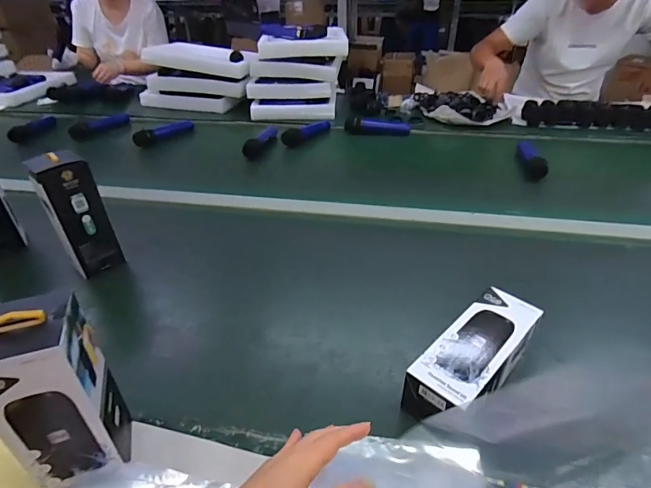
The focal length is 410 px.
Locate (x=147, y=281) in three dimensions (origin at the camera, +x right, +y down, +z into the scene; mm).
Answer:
(-356, 75, 815)

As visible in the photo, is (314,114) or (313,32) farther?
(313,32)

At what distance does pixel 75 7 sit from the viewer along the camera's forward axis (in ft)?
6.731

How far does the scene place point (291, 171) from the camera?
1.304m

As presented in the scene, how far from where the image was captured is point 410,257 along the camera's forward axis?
1022 millimetres

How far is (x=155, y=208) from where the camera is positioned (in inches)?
31.57

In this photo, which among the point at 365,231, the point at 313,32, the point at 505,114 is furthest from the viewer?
the point at 313,32

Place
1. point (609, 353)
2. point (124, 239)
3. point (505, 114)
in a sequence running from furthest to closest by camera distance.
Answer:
point (505, 114)
point (609, 353)
point (124, 239)

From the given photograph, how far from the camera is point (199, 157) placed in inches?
54.55

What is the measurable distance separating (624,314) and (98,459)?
0.930 meters

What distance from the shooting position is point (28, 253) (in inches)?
33.68

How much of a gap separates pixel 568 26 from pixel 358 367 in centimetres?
156.7

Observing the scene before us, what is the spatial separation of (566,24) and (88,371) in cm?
179.6

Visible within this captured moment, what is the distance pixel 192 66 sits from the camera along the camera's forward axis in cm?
148.1

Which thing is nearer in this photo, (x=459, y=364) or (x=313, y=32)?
(x=459, y=364)

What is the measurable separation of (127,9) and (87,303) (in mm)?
1720

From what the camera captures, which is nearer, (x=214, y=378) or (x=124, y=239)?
(x=124, y=239)

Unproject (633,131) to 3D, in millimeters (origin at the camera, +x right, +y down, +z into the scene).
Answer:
(985, -359, 1305)

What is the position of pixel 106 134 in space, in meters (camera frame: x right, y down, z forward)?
(-0.764, -0.384, 1.425)

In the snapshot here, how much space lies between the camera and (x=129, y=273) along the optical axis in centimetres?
78.0

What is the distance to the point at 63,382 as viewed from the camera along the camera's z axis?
1.110 ft

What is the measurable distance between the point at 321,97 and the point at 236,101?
310mm

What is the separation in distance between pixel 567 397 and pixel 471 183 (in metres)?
0.698
